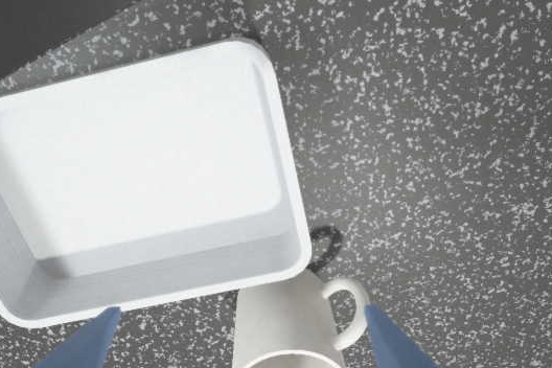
Input: Find the left/right offset of the mug at 294,327 relative to the tips of the gripper. Answer in cm. Reply in plain English.
Output: From here, 2.8 centimetres to the right.
Input: how do i move the hand so it points straight at the spot at 337,98, left/right and up/down
Answer in cm. Reply in plain English.
Output: 6.0 centimetres to the right and 3.8 centimetres up should do it.
Input: Is the bin at 123,185 to the gripper's left or to its right? Reply in plain English.
Output: Left, as far as I can tell.
Input: Sideways, where's the spot at 0,238 compared to the fingertips? Answer in cm. Reply in plain English.
Output: About 19.8 centimetres to the left, I think.
Input: How far is the bin at 123,185 beyond where the jaws currently end, along the gripper axis? Answer in cm. Reply in plain English.
Output: Something like 17.9 centimetres.
Input: What's the camera depth reading for the mug at 294,327? Answer in cm. Reply in plain English.
Output: 27.5 centimetres or so.
